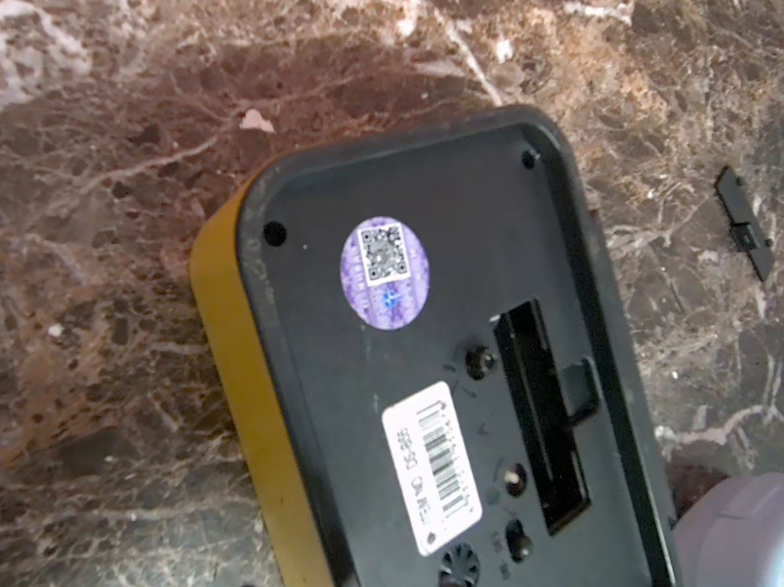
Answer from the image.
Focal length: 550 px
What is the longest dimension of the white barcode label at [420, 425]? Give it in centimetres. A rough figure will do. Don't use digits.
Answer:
three centimetres
